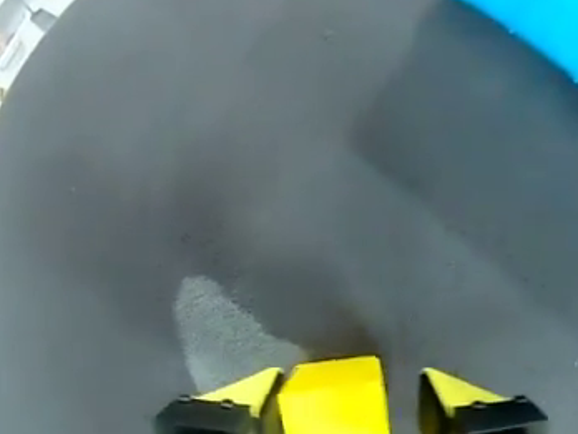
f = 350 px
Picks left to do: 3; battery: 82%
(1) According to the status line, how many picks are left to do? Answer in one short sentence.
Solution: There are 3 picks left to do.
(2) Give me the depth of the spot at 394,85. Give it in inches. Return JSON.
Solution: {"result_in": 4.9}
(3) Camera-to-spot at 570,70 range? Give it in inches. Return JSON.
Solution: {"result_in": 4.0}
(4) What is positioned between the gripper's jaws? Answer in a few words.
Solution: A yellow cube
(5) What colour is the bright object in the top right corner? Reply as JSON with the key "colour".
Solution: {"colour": "blue"}
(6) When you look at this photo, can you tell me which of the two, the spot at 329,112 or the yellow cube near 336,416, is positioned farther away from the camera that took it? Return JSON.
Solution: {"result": "spot at 329,112"}
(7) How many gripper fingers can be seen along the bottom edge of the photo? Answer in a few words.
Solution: Two fingers
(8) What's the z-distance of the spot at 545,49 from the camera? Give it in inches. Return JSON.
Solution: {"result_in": 4.1}
